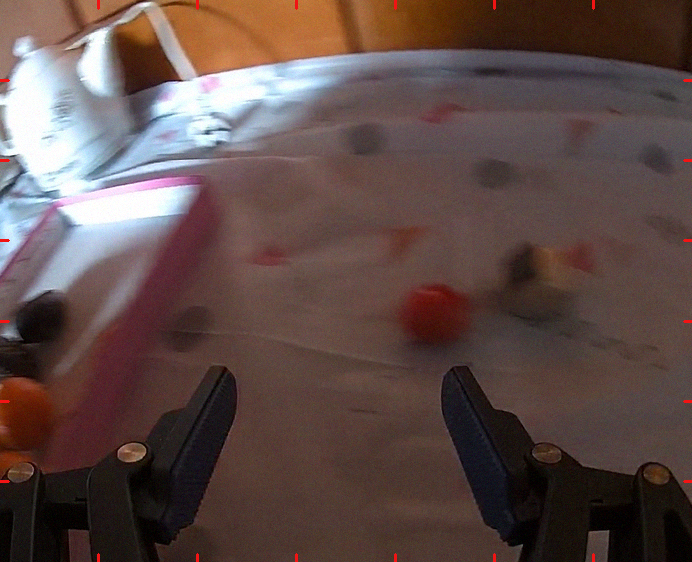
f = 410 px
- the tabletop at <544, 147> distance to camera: 254 mm.
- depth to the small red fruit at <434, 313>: 171 mm.
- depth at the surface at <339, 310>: 203 mm.
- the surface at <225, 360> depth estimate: 193 mm.
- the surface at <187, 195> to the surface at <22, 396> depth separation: 115 mm.
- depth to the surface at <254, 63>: 421 mm.
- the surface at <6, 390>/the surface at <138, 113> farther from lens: The surface at <138, 113>.
